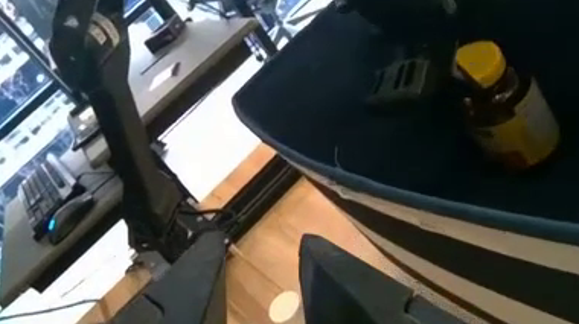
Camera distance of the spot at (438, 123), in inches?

20.9

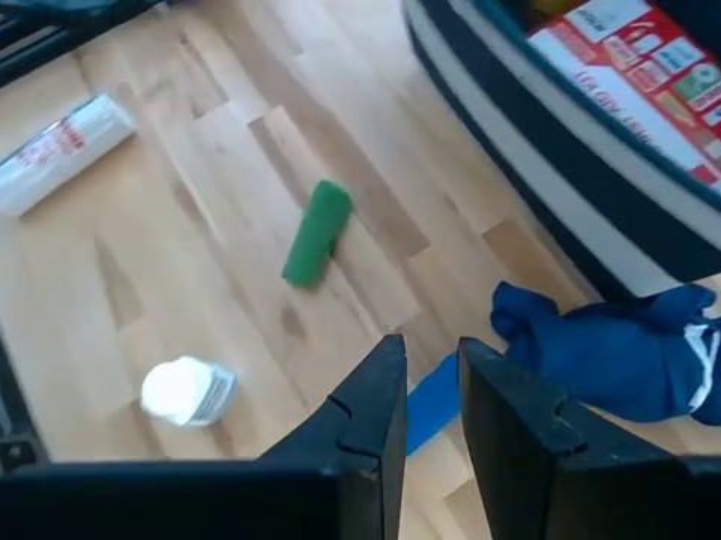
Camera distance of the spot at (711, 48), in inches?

16.6

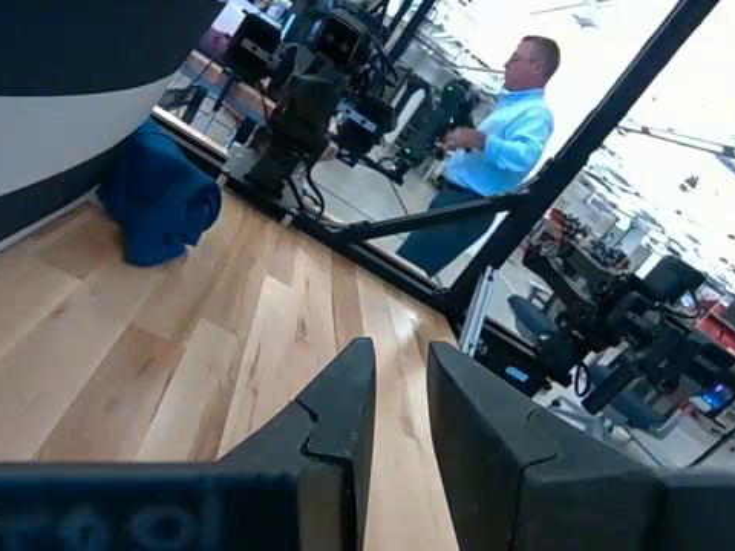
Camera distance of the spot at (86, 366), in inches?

11.6

